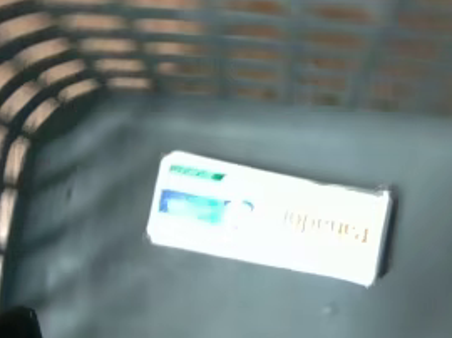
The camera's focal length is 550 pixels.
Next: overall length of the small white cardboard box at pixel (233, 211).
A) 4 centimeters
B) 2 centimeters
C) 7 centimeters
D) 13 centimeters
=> D)
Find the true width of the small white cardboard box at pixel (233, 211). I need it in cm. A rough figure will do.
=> 5 centimeters
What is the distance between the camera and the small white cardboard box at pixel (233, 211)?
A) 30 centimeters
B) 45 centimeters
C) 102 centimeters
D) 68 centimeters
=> A)
